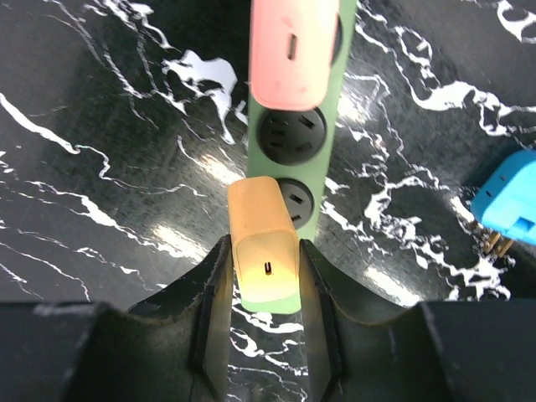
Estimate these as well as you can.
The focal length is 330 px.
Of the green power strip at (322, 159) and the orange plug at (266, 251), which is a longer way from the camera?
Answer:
the green power strip
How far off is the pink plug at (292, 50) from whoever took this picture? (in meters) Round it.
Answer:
0.11 m
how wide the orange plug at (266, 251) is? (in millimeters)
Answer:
28 mm
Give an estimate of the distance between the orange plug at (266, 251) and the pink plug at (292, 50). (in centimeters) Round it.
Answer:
8 cm
